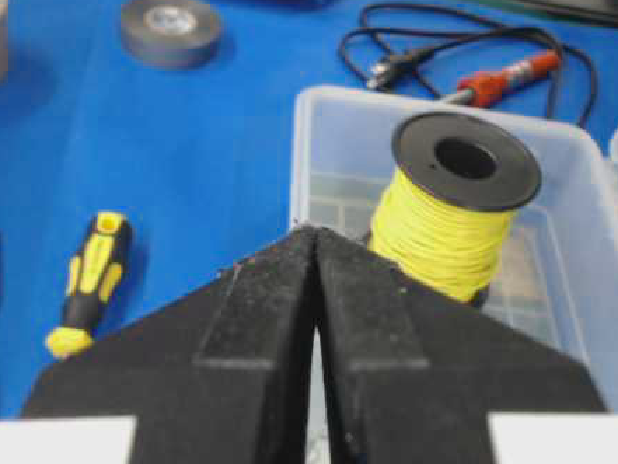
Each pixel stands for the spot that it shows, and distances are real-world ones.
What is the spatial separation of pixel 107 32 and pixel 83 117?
0.317 ft

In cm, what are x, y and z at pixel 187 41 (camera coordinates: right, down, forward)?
(-8.2, -12.8, 61.2)

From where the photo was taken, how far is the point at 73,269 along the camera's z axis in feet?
1.480

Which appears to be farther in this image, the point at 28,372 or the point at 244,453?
the point at 28,372

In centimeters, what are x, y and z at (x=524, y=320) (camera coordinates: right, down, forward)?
(11.9, 4.9, 50.2)

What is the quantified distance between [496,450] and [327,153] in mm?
468

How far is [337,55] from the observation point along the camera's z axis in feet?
2.172

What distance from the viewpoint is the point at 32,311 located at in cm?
44.9

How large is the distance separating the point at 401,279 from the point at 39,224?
39.6cm

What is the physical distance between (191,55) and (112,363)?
21.00 inches

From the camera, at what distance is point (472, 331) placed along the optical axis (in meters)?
0.108

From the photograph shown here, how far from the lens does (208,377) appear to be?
0.318 ft

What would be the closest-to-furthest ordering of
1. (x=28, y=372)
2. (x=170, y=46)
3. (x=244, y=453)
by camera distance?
1. (x=244, y=453)
2. (x=28, y=372)
3. (x=170, y=46)

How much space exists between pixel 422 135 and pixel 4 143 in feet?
0.804

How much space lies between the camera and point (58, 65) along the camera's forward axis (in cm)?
59.5

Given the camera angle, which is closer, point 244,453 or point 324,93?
point 244,453

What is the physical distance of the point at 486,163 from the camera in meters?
0.464

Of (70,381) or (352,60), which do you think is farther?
(352,60)

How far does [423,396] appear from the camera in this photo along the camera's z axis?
0.299 feet

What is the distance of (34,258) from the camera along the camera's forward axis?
474 millimetres

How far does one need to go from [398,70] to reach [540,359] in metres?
0.562

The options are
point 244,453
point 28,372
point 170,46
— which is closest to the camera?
point 244,453

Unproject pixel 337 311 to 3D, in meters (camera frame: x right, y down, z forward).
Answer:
(0.004, 0.010, 0.117)
